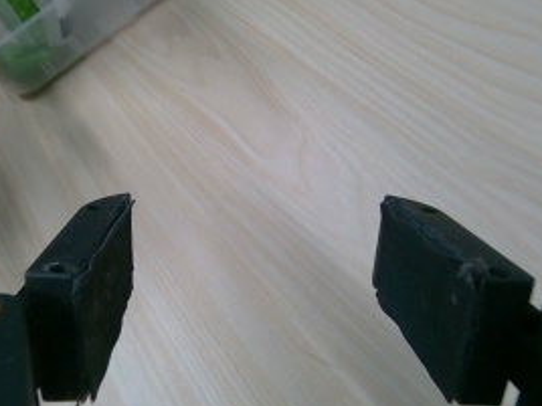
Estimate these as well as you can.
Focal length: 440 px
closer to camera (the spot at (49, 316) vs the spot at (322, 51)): The spot at (49, 316).
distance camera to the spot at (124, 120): 10.7 inches.
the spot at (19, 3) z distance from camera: 10.1 inches.
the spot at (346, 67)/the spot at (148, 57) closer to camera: The spot at (346, 67).
